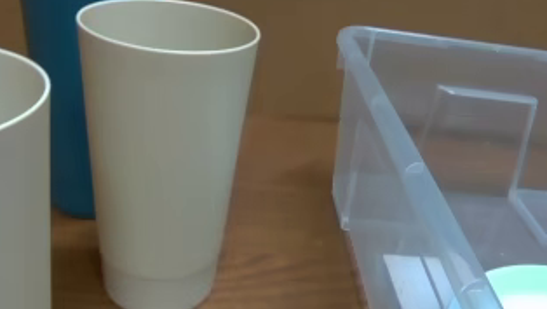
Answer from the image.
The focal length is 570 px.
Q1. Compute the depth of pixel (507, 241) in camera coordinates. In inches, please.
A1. Roughly 17.6 in.

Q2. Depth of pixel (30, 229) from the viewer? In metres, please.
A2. 0.194 m.

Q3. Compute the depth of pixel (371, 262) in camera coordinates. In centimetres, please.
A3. Its depth is about 35.6 cm.

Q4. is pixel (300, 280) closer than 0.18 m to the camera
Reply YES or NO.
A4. NO

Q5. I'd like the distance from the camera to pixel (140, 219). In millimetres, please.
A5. Its depth is about 296 mm.

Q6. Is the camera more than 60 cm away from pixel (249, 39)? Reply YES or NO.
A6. NO

